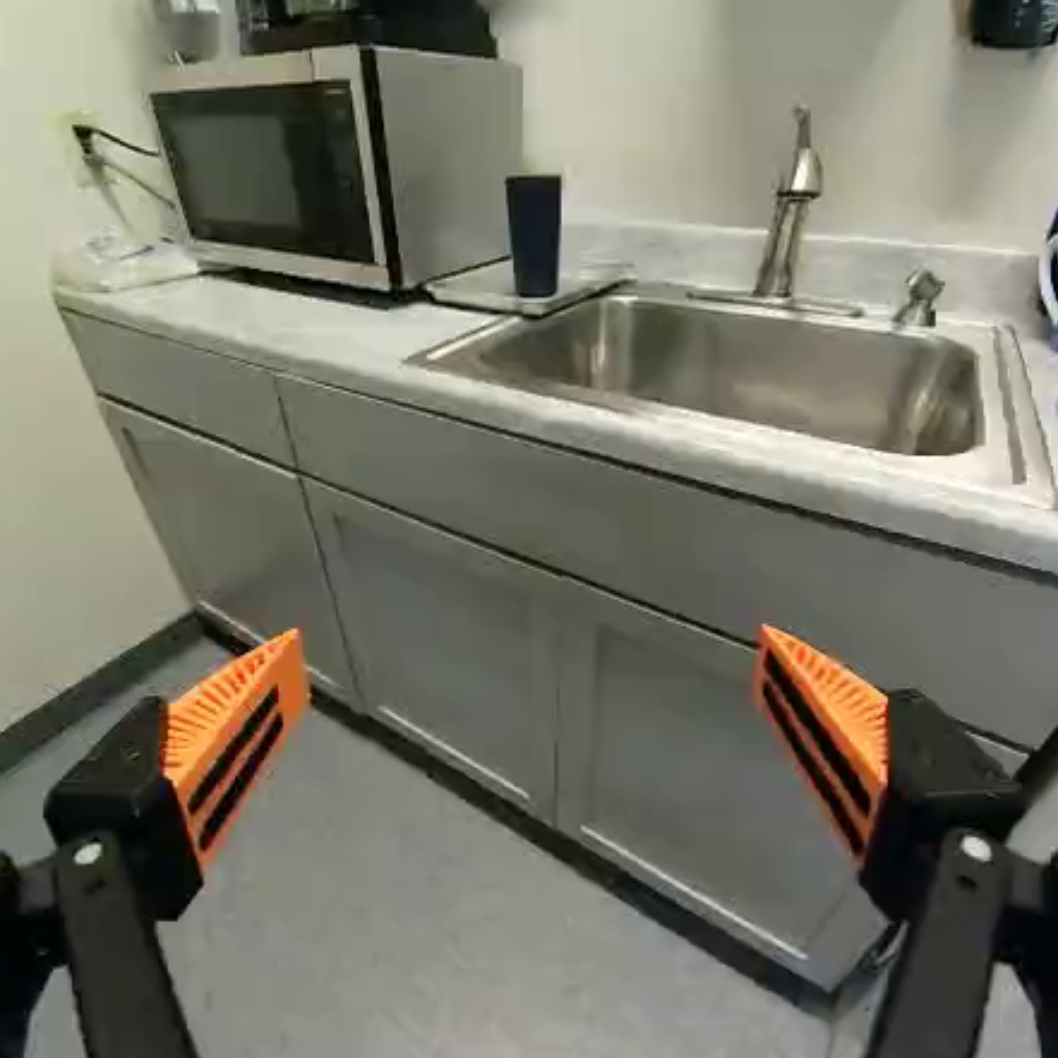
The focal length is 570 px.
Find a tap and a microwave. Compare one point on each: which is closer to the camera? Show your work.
Tap: at (800, 185), depth ≈ 62.2 cm
Microwave: at (341, 166), depth ≈ 78.6 cm
Compare the depths: 62.2 < 78.6
Answer: tap
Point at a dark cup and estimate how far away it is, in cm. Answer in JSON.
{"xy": [533, 193], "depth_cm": 83.8}
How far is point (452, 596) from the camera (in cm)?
82.9
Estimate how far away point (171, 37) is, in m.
0.867
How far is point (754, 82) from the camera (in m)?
0.843
